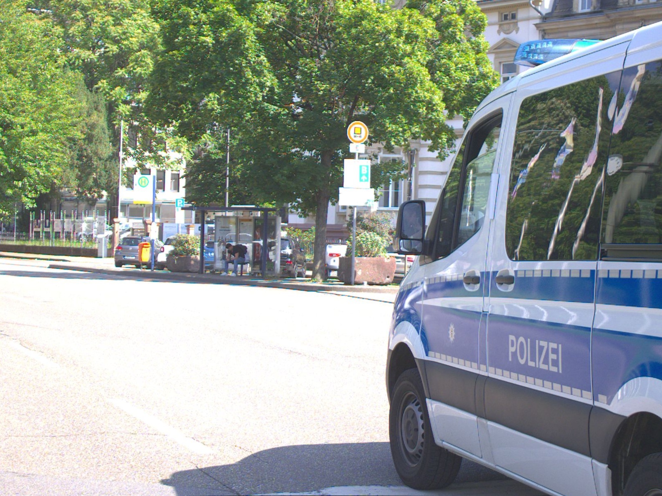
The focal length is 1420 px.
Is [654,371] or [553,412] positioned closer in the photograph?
[654,371]

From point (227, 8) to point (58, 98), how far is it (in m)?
38.2

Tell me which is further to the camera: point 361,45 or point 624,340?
point 361,45

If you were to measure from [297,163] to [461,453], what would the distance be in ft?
114

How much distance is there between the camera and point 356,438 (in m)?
10.4

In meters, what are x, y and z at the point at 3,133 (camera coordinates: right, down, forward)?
(-17.67, -6.13, 76.22)

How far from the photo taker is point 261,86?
39096 mm

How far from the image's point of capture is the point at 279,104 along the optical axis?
40506 mm

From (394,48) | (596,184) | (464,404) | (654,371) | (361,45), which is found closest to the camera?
(654,371)

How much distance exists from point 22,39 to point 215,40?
42.4 m

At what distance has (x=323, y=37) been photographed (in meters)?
42.1

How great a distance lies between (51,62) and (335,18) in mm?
38604

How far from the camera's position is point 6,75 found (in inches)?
3037

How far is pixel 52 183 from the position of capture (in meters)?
78.1

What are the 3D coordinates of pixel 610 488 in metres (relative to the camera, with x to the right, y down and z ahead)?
(1.10, 0.94, 5.60)

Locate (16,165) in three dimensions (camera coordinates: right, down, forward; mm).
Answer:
(-16832, -4385, 75526)

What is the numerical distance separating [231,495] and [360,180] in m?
29.9

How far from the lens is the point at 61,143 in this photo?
7636cm

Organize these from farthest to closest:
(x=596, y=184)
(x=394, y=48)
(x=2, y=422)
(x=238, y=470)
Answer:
(x=394, y=48), (x=2, y=422), (x=238, y=470), (x=596, y=184)

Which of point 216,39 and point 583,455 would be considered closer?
point 583,455

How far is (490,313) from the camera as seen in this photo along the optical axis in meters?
7.02

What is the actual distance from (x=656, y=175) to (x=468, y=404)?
2.04 meters

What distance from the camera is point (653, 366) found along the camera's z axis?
17.2 feet
